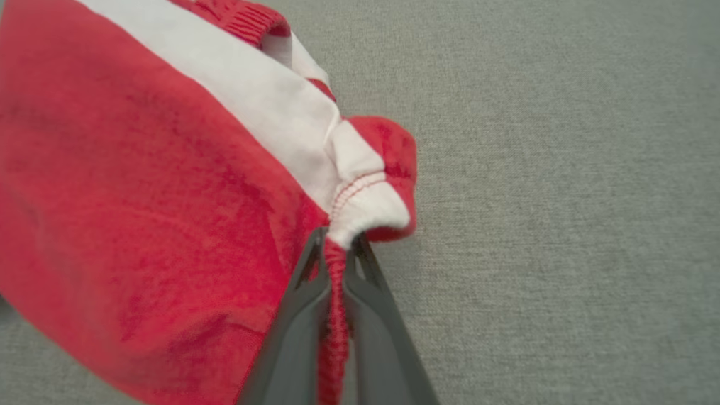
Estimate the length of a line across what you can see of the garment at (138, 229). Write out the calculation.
Actual size ≈ 13.5 cm
Endpoints: (79, 361), (243, 1)
Apparent size = √((243 − 79)² + (361 − 1)²) = 396 px
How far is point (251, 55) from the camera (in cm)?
11.3
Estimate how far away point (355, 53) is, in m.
0.22
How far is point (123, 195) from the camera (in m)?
0.10
